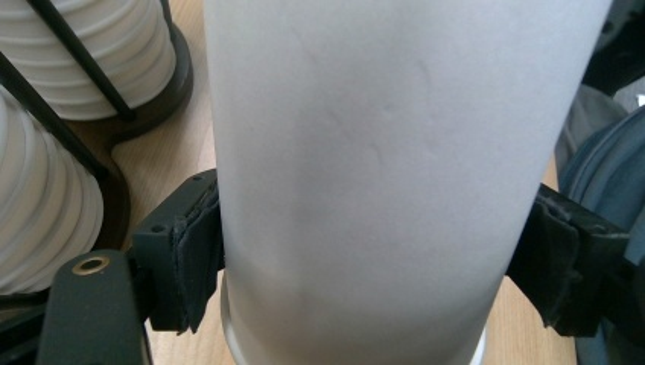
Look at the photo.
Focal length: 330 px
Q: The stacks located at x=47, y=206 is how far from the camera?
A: Around 12.7 cm.
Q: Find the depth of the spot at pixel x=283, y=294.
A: Roughly 6.7 cm from the viewpoint.
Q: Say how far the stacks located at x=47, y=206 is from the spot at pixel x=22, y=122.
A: It's about 3.2 cm.
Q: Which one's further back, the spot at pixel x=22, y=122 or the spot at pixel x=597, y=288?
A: The spot at pixel x=22, y=122 is further away.
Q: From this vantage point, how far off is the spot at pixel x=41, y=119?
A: Close to 12.6 cm.
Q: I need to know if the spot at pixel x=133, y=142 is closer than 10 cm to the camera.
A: No.
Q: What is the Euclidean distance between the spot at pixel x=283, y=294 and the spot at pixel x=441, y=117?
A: Looks like 4.5 cm.
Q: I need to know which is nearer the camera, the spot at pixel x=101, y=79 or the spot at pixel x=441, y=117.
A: The spot at pixel x=441, y=117 is nearer the lens.
